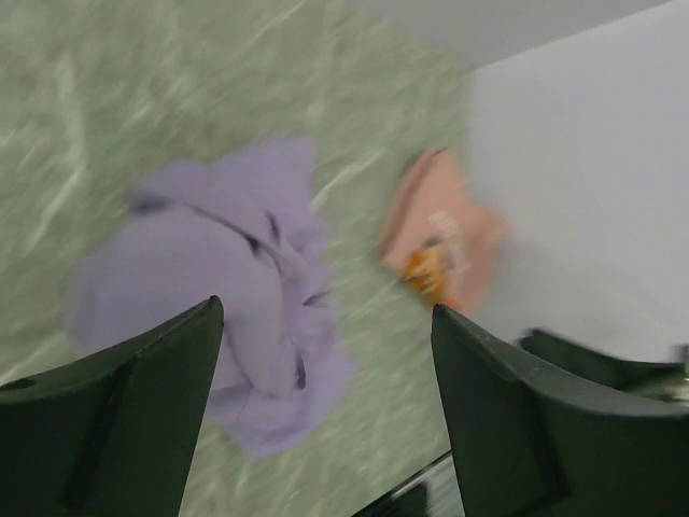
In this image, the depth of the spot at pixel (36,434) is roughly 6.0 cm.
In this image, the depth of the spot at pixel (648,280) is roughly 62.2 cm.
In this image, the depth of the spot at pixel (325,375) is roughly 54.4 cm.
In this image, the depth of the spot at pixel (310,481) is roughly 52.6 cm.
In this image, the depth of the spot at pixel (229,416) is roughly 44.8 cm.
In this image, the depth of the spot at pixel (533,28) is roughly 65.7 cm.
